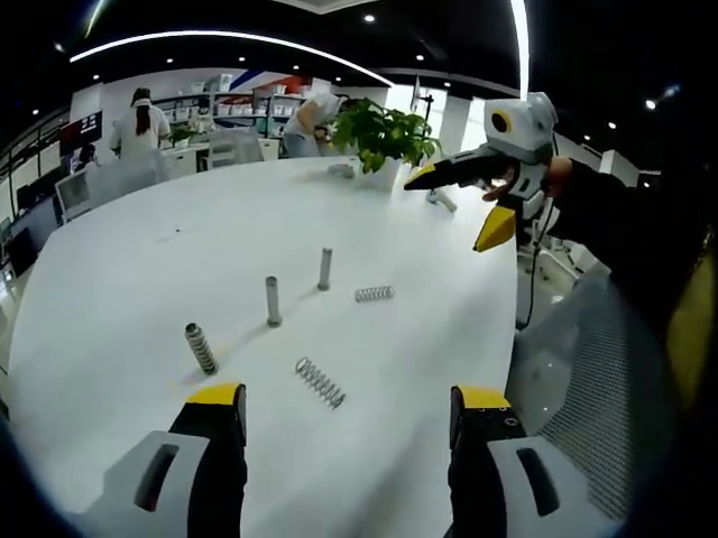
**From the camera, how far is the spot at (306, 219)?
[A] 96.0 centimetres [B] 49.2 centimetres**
B

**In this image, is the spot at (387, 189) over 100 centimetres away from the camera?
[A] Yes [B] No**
B

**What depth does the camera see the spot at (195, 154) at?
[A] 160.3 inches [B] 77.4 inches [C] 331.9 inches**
B

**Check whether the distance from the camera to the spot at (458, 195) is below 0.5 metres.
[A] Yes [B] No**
B

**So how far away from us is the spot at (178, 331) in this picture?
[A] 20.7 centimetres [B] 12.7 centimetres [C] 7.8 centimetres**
A

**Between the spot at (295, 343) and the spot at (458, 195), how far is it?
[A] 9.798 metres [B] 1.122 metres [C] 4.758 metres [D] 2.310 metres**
B

